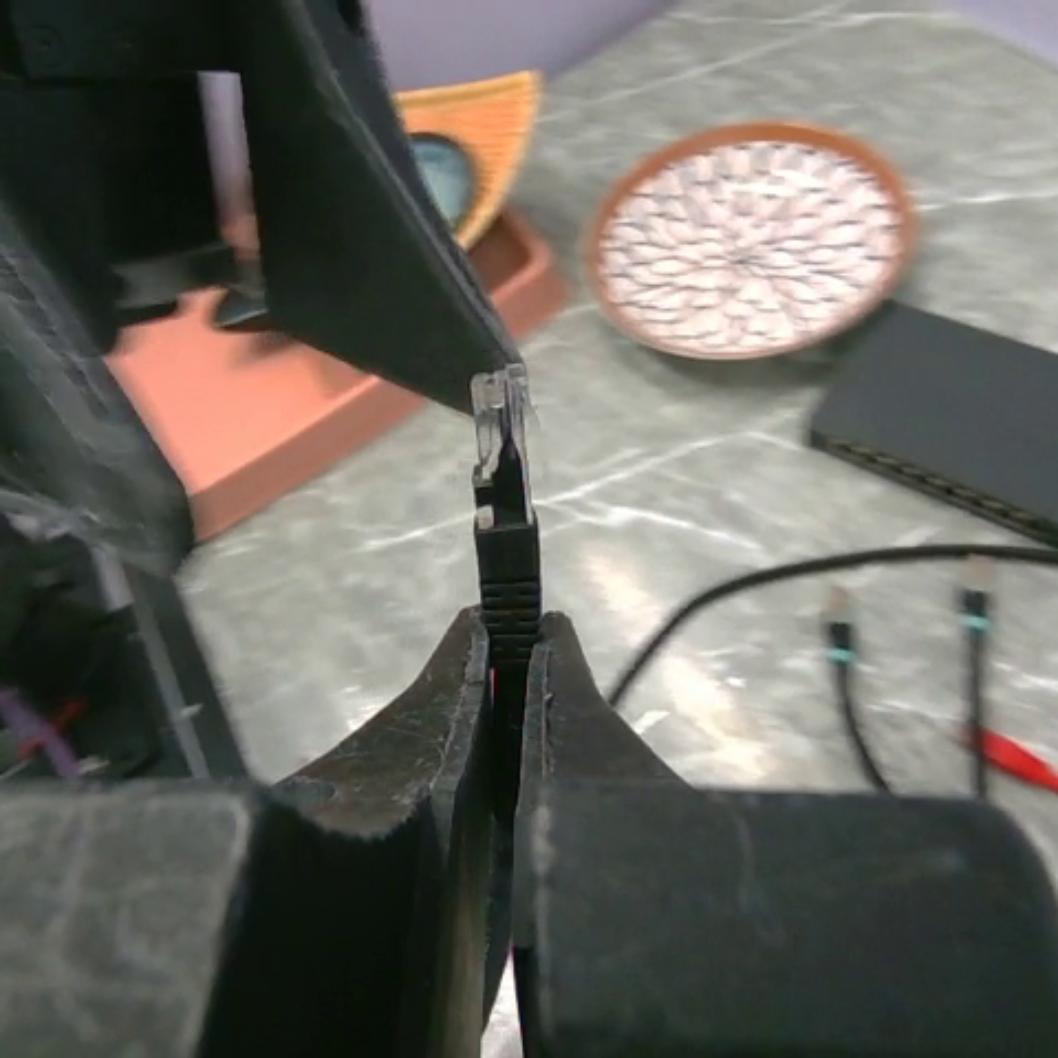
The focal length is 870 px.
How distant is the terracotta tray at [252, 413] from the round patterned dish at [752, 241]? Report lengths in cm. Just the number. 36.7
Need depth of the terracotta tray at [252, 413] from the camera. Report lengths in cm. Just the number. 61.6
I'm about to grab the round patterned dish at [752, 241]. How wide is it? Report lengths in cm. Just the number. 20.5
